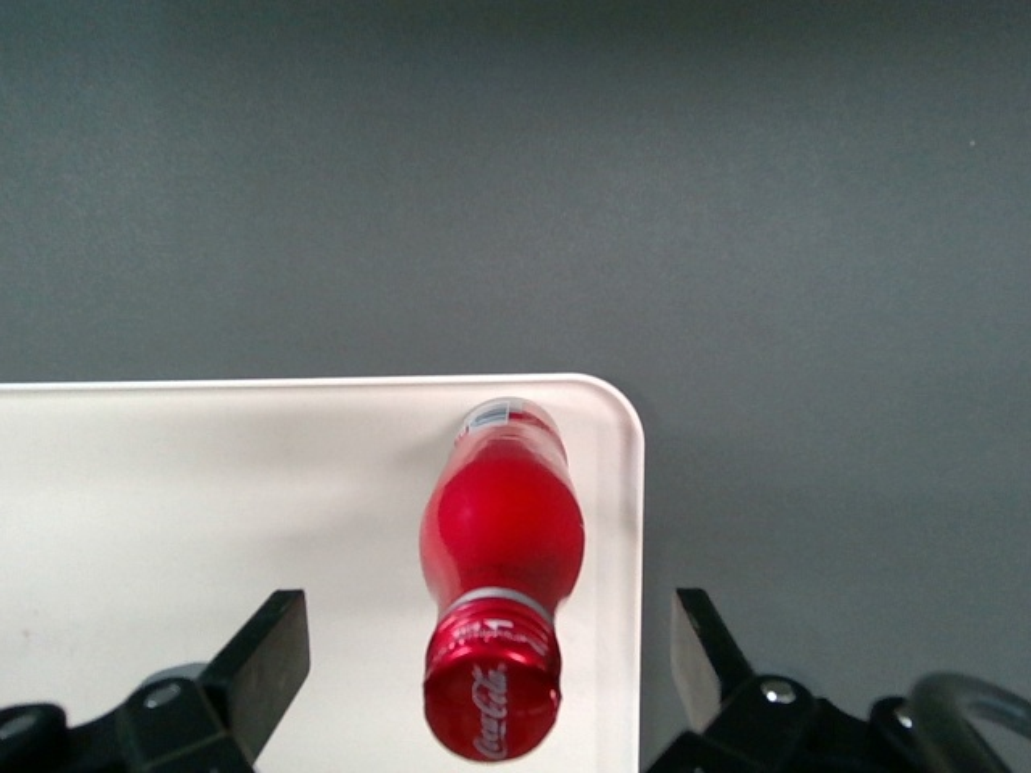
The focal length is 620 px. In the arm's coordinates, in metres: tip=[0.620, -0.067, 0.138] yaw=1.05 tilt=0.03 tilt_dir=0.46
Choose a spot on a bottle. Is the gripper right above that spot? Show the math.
Bottle: pixel (501, 556)
Spot straight below the gripper: (483, 600)
Error right in the picture ≈ 0.006 m
Error up in the picture ≈ 0.012 m
Picture right, in the arm's axes = (cos(yaw), sin(yaw)) = (cos(1.05), sin(1.05)) = (0.498, 0.867)
Picture up, in the arm's axes = (-sin(yaw), cos(yaw)) = (-0.867, 0.498)
Move = error right × picture right + error up × picture up = 0.006 × (0.498, 0.867) + 0.012 × (-0.867, 0.498) = (-0.007, 0.011) m
Goal = tip + move = (0.620, -0.067) + (-0.007, 0.011) = (0.613, -0.056) m
Length of the move = √((-0.007)² + 0.011²) = 0.013 m
Lined up (within 0.02 m)? 0.013 < 0.02, so yes
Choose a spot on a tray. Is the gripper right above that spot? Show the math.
Tray: pixel (195, 501)
Spot straight below the gripper: (483, 600)
Error right in the picture ≈ -0.144 m
Error up in the picture ≈ -0.018 m (measured in the arm's xy plane; from this camera angle, the point appears above the landing spot)
Picture right, in the arm's axes = (cos(yaw), sin(yaw)) = (cos(1.05), sin(1.05)) = (0.498, 0.867)
Picture up, in the arm's axes = (-sin(yaw), cos(yaw)) = (-0.867, 0.498)
Move = error right × picture right + error up × picture up = -0.144 × (0.498, 0.867) + (-0.018) × (-0.867, 0.498) = (-0.056, -0.134) m
Goal = tip + move = (0.620, -0.067) + (-0.056, -0.134) = (0.564, -0.201) m
Length of the move = √((-0.056)² + (-0.134)²) = 0.145 m
Lined up (within 0.02 m)? 0.145 ≥ 0.02, so no
